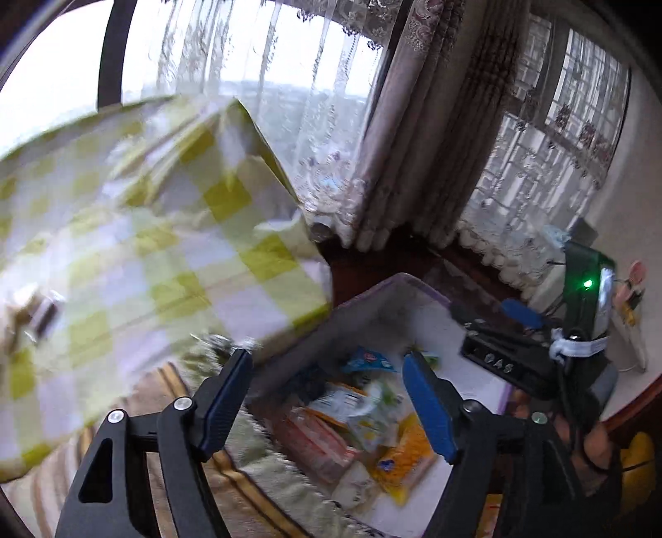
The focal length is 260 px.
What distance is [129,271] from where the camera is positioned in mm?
233

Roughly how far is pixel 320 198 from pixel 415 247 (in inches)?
32.74

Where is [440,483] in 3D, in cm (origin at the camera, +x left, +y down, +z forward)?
(-14.1, 24.4, 22.3)

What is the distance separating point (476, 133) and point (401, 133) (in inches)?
23.48

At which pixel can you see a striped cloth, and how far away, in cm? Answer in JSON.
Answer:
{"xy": [137, 397], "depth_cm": 12.0}

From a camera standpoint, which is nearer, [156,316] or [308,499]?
[308,499]

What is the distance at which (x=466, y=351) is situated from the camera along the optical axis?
158mm

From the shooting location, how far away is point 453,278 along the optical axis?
5.250 feet

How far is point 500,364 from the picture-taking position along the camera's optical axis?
0.140 metres

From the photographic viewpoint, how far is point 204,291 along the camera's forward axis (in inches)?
9.62

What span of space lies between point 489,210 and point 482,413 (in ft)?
5.486

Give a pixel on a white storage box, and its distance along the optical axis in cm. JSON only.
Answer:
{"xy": [384, 314], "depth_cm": 45.2}

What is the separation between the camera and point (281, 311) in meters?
0.253

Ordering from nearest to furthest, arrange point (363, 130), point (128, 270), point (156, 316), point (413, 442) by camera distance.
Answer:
1. point (156, 316)
2. point (128, 270)
3. point (413, 442)
4. point (363, 130)

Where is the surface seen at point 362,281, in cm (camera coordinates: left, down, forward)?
(-18.1, -2.4, 127.4)

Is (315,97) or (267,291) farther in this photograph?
(315,97)

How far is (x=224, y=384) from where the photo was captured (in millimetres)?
89

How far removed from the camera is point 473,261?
1.577 metres

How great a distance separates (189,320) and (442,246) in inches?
65.35

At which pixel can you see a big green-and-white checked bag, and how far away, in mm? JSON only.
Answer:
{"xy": [137, 231], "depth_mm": 275}
